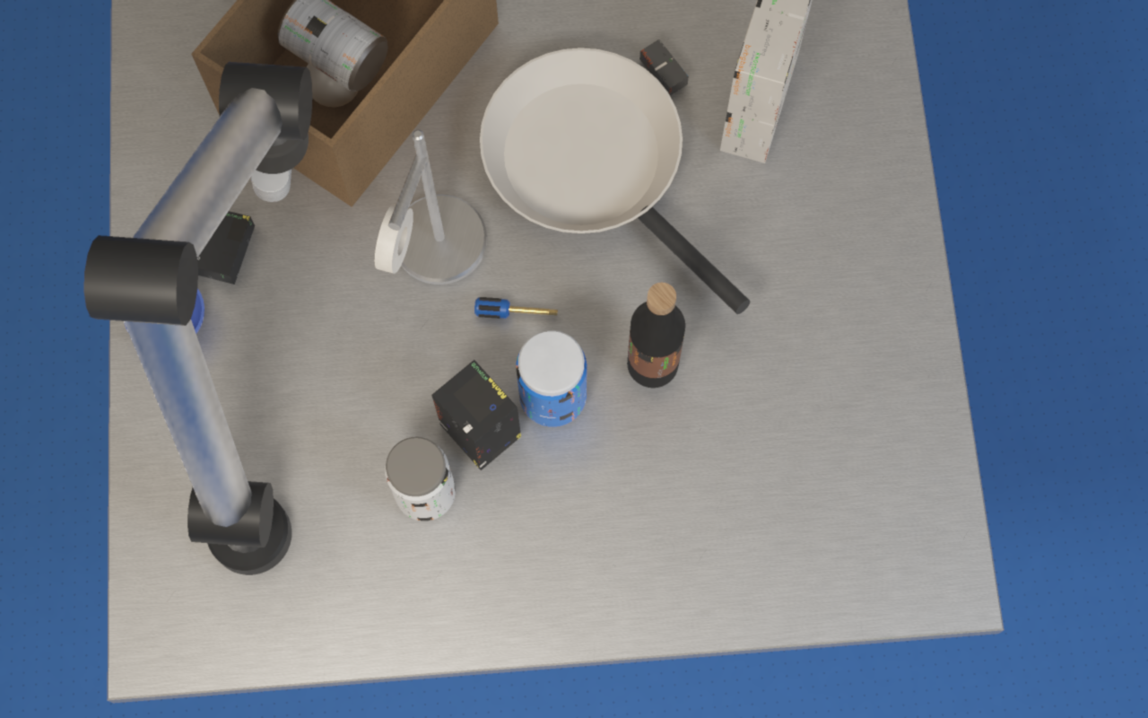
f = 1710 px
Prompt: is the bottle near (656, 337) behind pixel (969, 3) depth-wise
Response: no

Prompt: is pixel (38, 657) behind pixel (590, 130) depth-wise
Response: yes

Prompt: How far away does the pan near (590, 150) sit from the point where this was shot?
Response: 2.07 metres

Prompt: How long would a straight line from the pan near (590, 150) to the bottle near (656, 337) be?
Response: 0.34 metres

